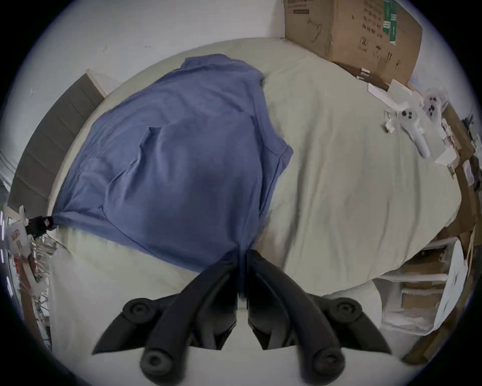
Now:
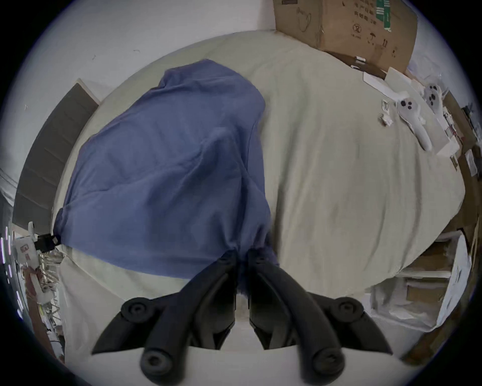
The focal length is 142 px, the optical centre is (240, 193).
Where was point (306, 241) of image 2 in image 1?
[323, 230]
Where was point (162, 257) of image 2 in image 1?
[175, 247]
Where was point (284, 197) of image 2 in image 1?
[303, 189]
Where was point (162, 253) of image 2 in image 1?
[175, 242]
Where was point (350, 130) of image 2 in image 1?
[357, 134]
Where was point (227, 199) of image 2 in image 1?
[249, 188]
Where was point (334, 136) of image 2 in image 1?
[343, 138]
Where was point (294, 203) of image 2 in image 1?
[312, 194]
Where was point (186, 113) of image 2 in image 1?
[204, 107]
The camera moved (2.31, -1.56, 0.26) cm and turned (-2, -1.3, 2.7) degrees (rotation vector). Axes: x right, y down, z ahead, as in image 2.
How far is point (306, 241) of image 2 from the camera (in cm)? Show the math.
Match in image 1: (323, 230)
Lens distortion: too large to triangulate
Estimated depth ≈ 10.9 cm
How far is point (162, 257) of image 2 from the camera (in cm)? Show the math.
Match in image 1: (175, 247)
Lens distortion: too large to triangulate
Estimated depth ≈ 12.6 cm
